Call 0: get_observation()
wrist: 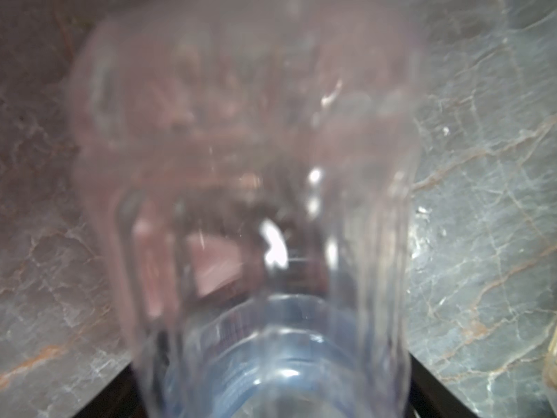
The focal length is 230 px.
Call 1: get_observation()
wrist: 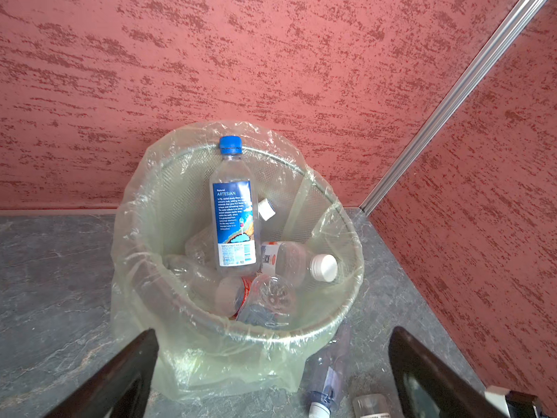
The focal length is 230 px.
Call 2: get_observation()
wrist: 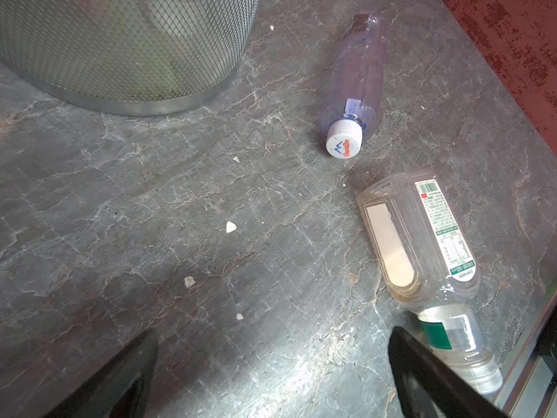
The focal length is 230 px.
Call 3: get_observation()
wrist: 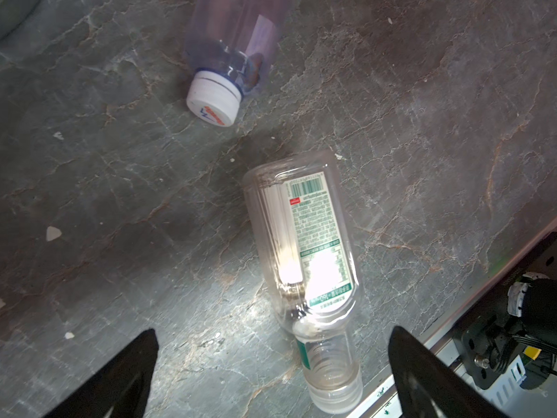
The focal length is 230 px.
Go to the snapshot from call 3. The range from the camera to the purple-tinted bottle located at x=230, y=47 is 13.5 centimetres.
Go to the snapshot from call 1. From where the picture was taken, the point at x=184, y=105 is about 43.4 centimetres away.
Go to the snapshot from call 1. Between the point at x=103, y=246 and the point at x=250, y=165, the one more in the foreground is the point at x=250, y=165.
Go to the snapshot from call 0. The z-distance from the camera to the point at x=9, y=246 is 9.1 centimetres.
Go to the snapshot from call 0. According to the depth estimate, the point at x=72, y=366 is 10.7 centimetres from the camera.
